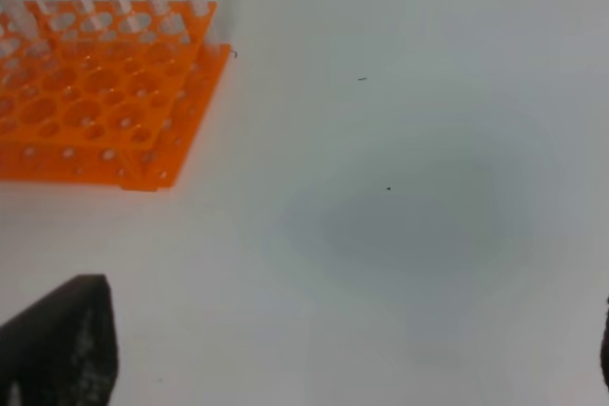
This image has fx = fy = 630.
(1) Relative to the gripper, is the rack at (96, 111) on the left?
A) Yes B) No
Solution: A)
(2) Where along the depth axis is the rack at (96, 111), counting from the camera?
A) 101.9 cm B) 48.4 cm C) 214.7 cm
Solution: B)
